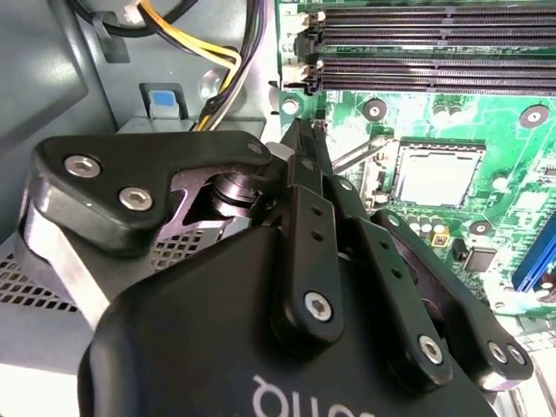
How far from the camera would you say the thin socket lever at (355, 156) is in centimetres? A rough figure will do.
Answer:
20
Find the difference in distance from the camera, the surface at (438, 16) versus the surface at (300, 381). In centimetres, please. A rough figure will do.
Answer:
8
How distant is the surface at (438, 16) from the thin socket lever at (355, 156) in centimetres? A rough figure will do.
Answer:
8
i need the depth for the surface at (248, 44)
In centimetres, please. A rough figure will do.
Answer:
16
